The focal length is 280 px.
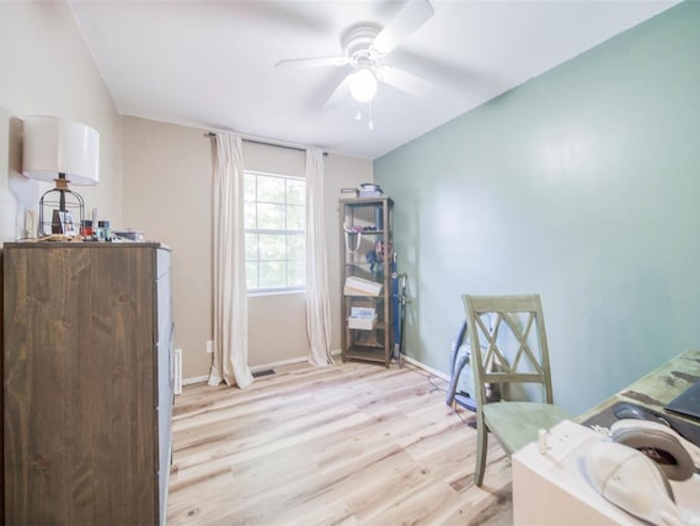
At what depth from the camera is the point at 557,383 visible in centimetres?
197

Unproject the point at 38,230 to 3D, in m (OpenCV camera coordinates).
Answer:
(-1.28, -0.13, 1.14)

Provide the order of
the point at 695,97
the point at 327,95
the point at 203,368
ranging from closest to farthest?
1. the point at 695,97
2. the point at 327,95
3. the point at 203,368

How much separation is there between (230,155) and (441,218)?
2186mm

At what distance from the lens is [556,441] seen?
2.12 feet

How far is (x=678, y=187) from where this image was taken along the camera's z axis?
1.46 meters

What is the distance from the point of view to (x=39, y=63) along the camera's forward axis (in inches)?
44.8

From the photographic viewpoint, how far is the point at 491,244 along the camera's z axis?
2378mm

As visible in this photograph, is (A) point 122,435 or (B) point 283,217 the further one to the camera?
(B) point 283,217

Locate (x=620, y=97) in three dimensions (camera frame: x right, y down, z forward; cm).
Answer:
(153, -94, 164)

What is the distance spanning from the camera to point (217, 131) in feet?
9.04

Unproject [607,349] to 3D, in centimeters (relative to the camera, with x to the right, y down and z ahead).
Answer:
(154, 51, 173)

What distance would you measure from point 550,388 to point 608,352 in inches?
22.6

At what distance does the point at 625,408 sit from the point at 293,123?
2864 mm

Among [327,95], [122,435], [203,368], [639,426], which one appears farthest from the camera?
[203,368]

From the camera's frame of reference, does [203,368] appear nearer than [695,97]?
No

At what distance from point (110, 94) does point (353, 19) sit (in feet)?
6.41

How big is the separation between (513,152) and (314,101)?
1611mm

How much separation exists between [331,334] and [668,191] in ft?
9.80

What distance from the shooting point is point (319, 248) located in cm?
327

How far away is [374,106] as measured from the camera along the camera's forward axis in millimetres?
2414

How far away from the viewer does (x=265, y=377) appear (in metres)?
2.87

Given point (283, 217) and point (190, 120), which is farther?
point (283, 217)
